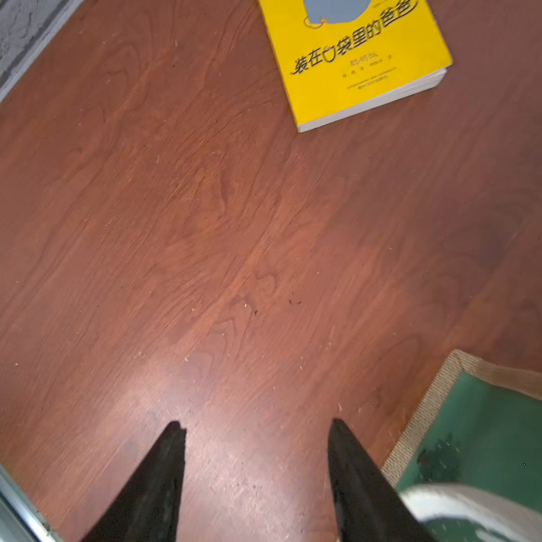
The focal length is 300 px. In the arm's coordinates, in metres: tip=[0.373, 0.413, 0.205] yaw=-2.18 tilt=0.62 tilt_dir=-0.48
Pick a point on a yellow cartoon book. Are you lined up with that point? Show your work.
Yellow cartoon book: at (361, 53)
Going straight down, the gripper lands at: (282, 361)
Gap right in the picture ≈ 0.075 m
Gap up in the picture ≈ 0.263 m
Picture right, in the arm's axes = (cos(yaw), sin(yaw)) = (cos(-2.18), sin(-2.18)) = (-0.572, -0.820)
Picture up, in the arm's axes = (-sin(yaw), cos(yaw)) = (0.820, -0.572)
Move = gap right * picture right + gap up * picture up = 0.075 * (-0.572, -0.820) + 0.263 * (0.820, -0.572) = (0.173, -0.212) m
Target = tip + move = (0.373, 0.413) + (0.173, -0.212) = (0.546, 0.201) m
Length of the move = sqrt(0.173^2 + (-0.212)^2) = 0.274 m
Lined up (within 0.02 m)? 0.274 >= 0.02, so no
